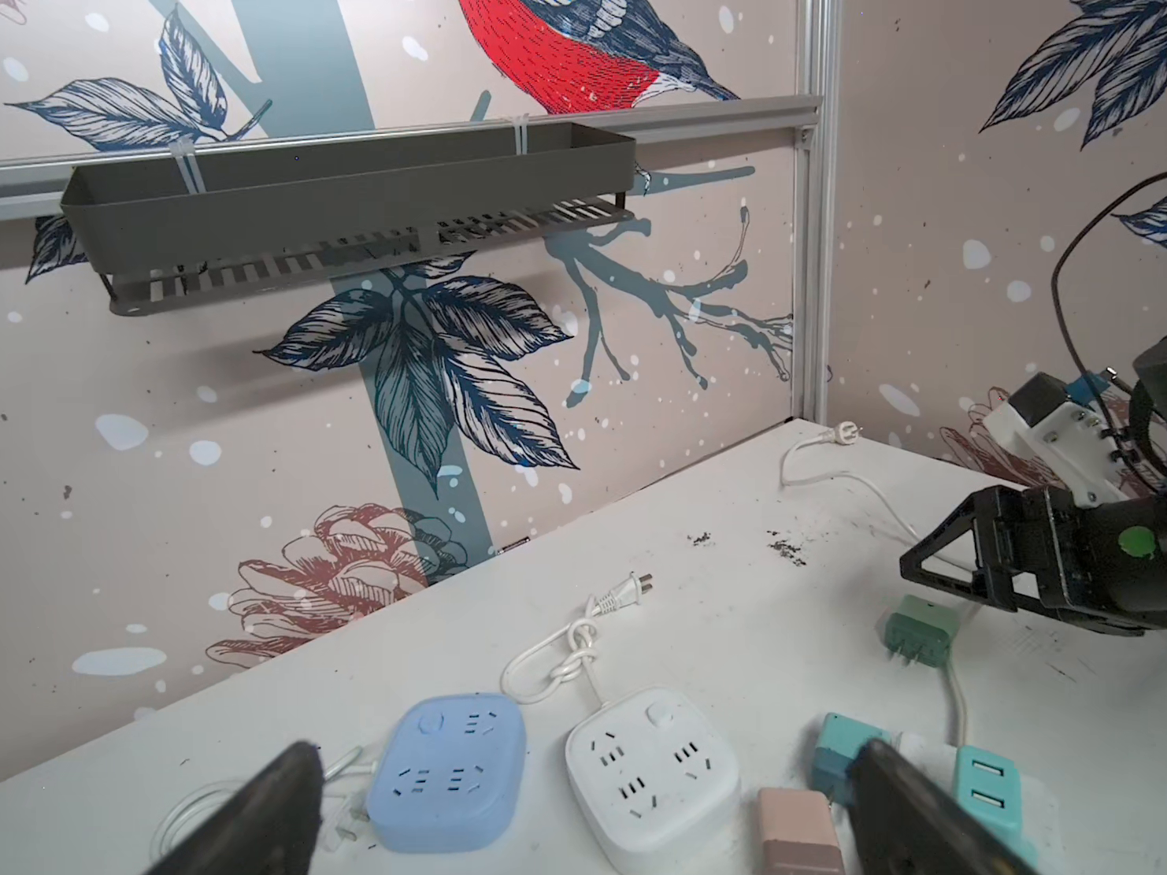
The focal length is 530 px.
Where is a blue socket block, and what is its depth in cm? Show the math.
Pixel: (441, 802)
Endpoints: (376, 773), (520, 773)
Size in the image = 520 - 376 = 144 px
Real size: about 10.2 cm
Distance = focal length * real size / size in the image = 530 * 10.2 / 144 = 37.5 cm
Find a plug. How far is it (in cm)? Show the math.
Pixel: (798, 838)
Endpoints: (763, 856), (841, 853)
Size in the image = sqrt((841 - 763)^2 + (856 - 853)^2) = 78 px
Real size: about 4.2 cm
Distance = focal length * real size / size in the image = 530 * 4.2 / 78 = 28.5 cm
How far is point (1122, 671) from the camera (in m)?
0.388
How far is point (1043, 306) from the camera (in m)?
0.580
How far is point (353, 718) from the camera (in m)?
0.456
